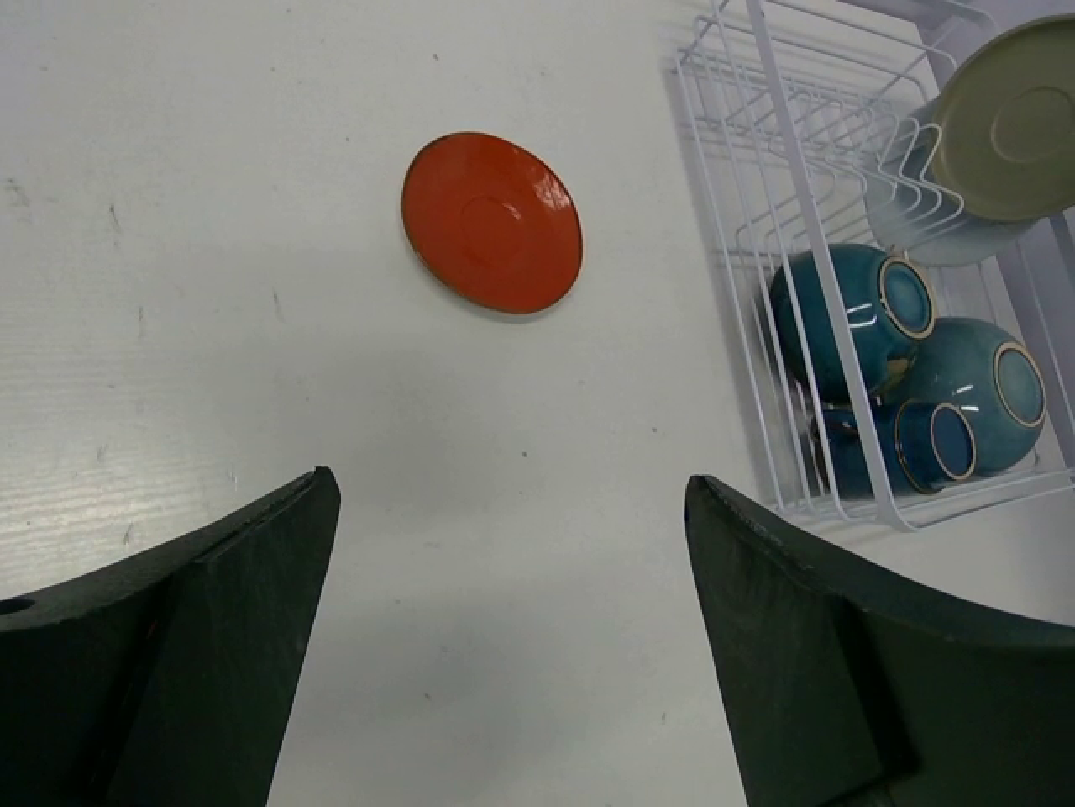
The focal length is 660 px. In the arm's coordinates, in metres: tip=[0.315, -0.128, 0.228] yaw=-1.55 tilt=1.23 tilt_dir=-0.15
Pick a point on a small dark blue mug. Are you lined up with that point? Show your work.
Small dark blue mug: at (928, 437)
Where the gripper would land, going straight down: (335, 556)
Error right in the image: about 0.332 m
Error up in the image: about 0.081 m
Image right, in the arm's axes = (cos(yaw), sin(yaw)) = (cos(-1.55), sin(-1.55)) = (0.021, -1.000)
Image up, in the arm's axes = (-sin(yaw), cos(yaw)) = (1.000, 0.021)
Move = error right * image right + error up * image up = 0.332 * (0.021, -1.000) + 0.081 * (1.000, 0.021) = (0.088, -0.330) m
Goal = tip + move = (0.315, -0.128) + (0.088, -0.330) = (0.403, -0.458) m
Distance to move = sqrt(0.088^2 + (-0.330)^2) = 0.342 m
Lined up (within 0.02 m)? 0.342 >= 0.02, so no
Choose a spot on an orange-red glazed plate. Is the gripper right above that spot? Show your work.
Orange-red glazed plate: at (491, 219)
Where the gripper would land, going straight down: (335, 556)
Error right in the image: about 0.070 m
Error up in the image: about 0.210 m
Image right, in the arm's axes = (cos(yaw), sin(yaw)) = (cos(-1.55), sin(-1.55)) = (0.021, -1.000)
Image up, in the arm's axes = (-sin(yaw), cos(yaw)) = (1.000, 0.021)
Move = error right * image right + error up * image up = 0.070 * (0.021, -1.000) + 0.210 * (1.000, 0.021) = (0.211, -0.066) m
Goal = tip + move = (0.315, -0.128) + (0.211, -0.066) = (0.526, -0.194) m
Distance to move = sqrt(0.211^2 + (-0.066)^2) = 0.221 m
Lined up (within 0.02 m)? 0.221 >= 0.02, so no
